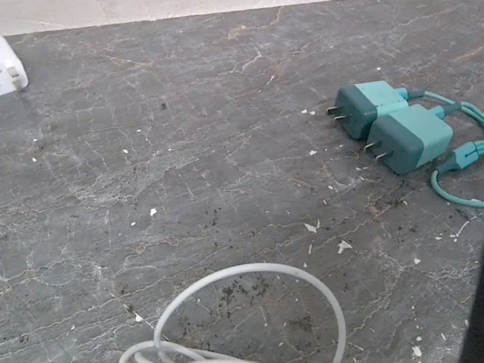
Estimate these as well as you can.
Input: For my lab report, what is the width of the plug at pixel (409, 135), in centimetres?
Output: 5.2 centimeters
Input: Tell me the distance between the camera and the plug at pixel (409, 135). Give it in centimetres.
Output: 28.8 centimeters
